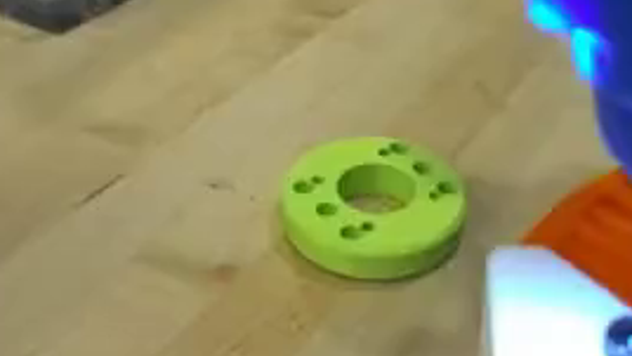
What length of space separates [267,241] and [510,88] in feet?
0.719

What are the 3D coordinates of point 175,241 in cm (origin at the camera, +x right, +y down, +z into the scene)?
(-7.1, 3.2, 46.3)

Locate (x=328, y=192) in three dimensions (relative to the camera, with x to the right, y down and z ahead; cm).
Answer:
(0.8, 0.7, 45.9)

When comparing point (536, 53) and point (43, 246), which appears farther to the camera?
point (536, 53)

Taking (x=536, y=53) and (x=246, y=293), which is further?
(x=536, y=53)

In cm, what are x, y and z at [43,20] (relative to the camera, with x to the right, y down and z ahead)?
(-18.7, -11.1, 63.2)

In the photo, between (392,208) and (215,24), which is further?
(215,24)

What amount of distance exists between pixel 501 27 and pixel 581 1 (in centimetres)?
56.8

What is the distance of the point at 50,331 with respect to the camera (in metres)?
0.418

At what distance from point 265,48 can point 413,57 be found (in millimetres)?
105

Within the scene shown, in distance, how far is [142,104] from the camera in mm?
559

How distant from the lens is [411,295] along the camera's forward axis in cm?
43.1

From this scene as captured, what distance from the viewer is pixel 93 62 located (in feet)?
1.960

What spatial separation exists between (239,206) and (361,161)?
0.235 feet

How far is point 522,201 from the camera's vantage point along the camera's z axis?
1.595 feet

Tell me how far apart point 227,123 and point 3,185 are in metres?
0.128

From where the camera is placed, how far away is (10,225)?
473 millimetres

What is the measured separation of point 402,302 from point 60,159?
218 millimetres

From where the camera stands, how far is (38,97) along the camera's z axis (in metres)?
0.564

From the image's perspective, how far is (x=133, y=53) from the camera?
0.606m

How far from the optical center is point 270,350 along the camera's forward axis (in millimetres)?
407
